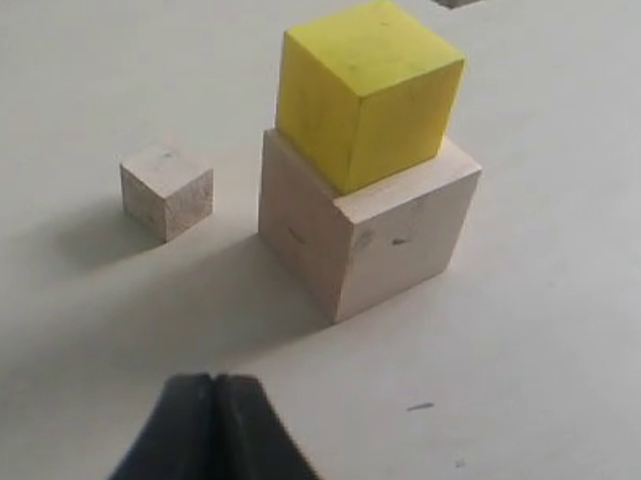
Operator: Is the small wood cube at (167, 189)'s width bigger than 2.7cm? Return JSON.
Robot: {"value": true}
Operator: Is the yellow cube at (367, 76)'s width bigger than 7cm? Return JSON.
Robot: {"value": true}
Operator: How far does the yellow cube at (367, 76) lie from the point of view of this shot? Report lengths in cm. Return JSON.
Robot: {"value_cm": 35.2}
Operator: Need depth of the small wood cube at (167, 189) from the camera. Report lengths in cm. Return JSON.
Robot: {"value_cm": 44.8}
